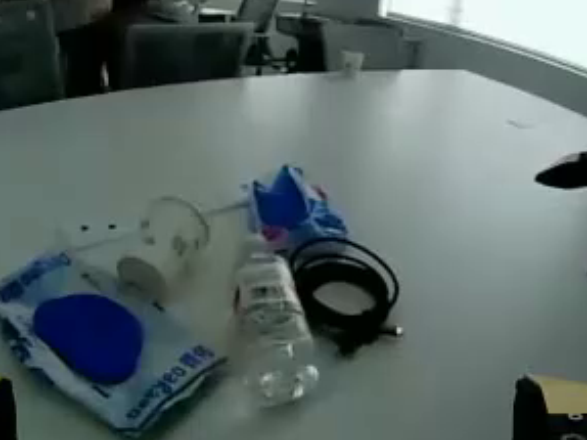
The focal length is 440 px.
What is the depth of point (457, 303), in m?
0.421
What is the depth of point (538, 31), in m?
2.123
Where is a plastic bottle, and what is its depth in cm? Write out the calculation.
Location: (271, 320)
Opposite edges: (238, 339), (304, 317)
Size in pixels = √((304 - 238)² + (339 - 317)²) = 70 px
Actual size ≈ 5.3 cm
Depth = focal length × actual size / size in pixels = 440 × 5.3 / 70 = 33.3 cm
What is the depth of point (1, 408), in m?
0.079
